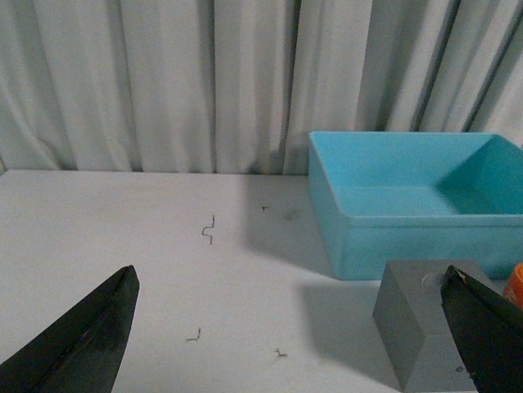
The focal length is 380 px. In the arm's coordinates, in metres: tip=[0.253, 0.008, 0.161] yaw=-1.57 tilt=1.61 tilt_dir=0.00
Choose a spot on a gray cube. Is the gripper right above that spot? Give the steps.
Gray cube: at (410, 319)
Spot straight below the gripper: below the image
Error right in the image ≈ 0.137 m
Error up in the image ≈ 0.150 m
Image right, in the arm's axes = (cos(yaw), sin(yaw)) = (cos(-1.57), sin(-1.57)) = (0.001, -1.000)
Image up, in the arm's axes = (-sin(yaw), cos(yaw)) = (1.000, 0.001)
Move = error right × image right + error up × image up = 0.137 × (0.001, -1.000) + 0.150 × (1.000, 0.001) = (0.150, -0.137) m
New position = tip + move = (0.253, 0.008) + (0.150, -0.137) = (0.403, -0.129) m
Distance to move = √(0.150² + (-0.137)²) = 0.203 m
Lined up (within 0.02 m)? 0.203 ≥ 0.02, so no
